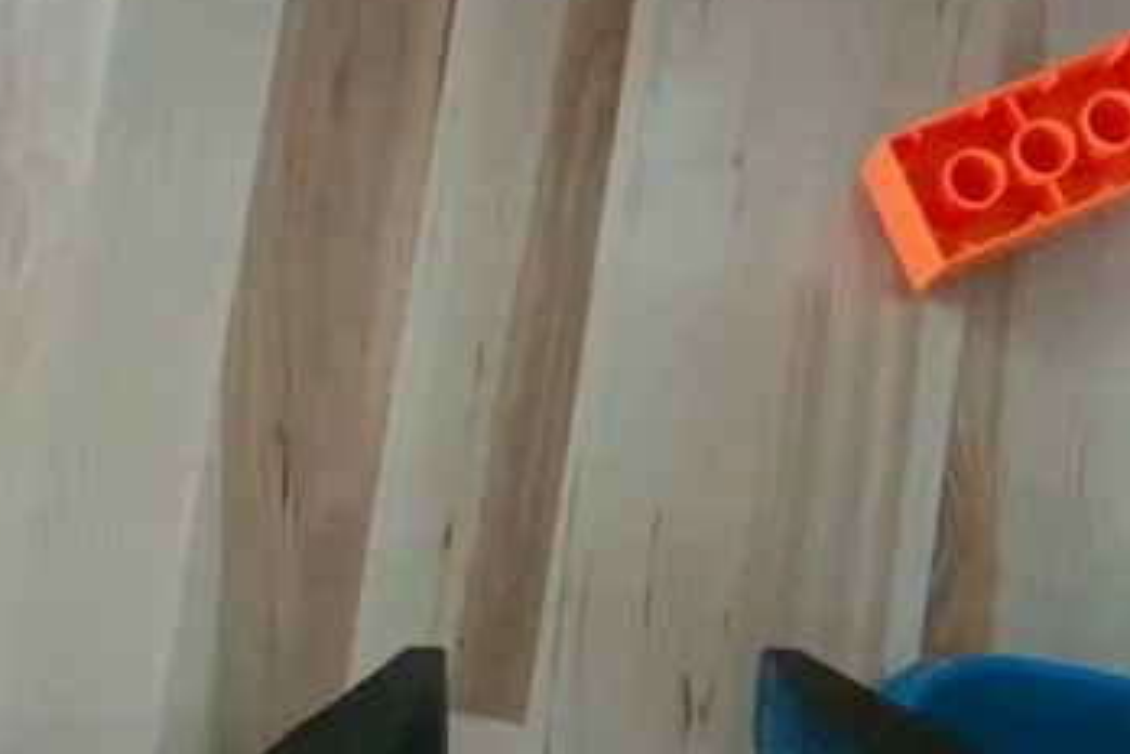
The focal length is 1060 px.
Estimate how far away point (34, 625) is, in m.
0.262
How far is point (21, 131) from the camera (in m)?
0.271
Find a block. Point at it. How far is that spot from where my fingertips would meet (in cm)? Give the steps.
Where the fingertips would meet: pixel (621, 704), depth ≈ 11.0 cm
Block: pixel (1089, 131), depth ≈ 22.5 cm
Forward = object depth − fingertip depth = 22.5 − 11.0 = 11.5 cm
Right of the fingertips ≈ 11.2 cm
Down from the fingertips ≈ -10.3 cm
Total distance = √(forward² + right² + down²) = √(11.5² + 11.2² + (-10.3)²) = 19.1 cm
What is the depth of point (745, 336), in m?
0.251
